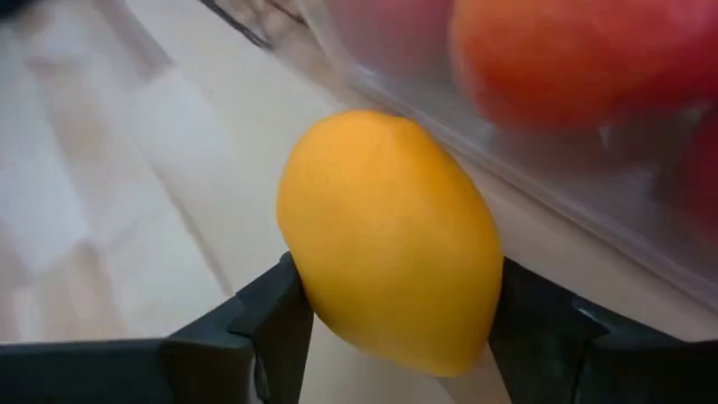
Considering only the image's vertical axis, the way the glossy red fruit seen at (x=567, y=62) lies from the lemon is up.
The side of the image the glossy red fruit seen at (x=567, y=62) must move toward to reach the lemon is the left.
